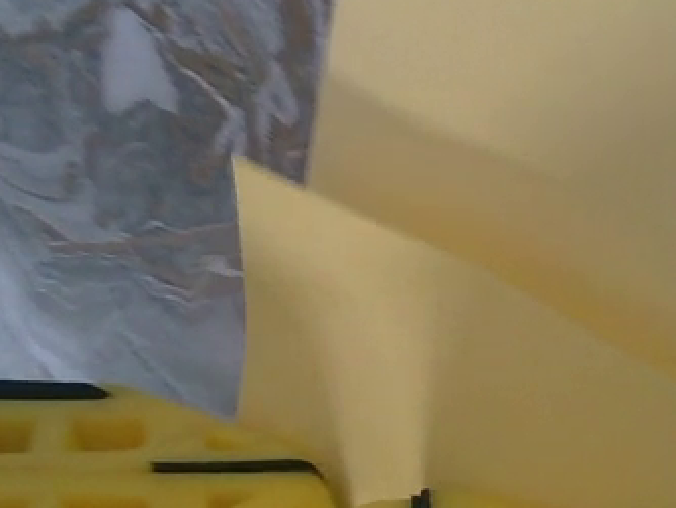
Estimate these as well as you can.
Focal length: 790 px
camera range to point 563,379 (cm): 8.5
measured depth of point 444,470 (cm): 9.8
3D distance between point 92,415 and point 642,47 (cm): 8.7
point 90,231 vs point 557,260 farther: point 90,231
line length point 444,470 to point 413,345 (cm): 1.6
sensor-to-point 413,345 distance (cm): 9.9
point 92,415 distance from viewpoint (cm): 11.4
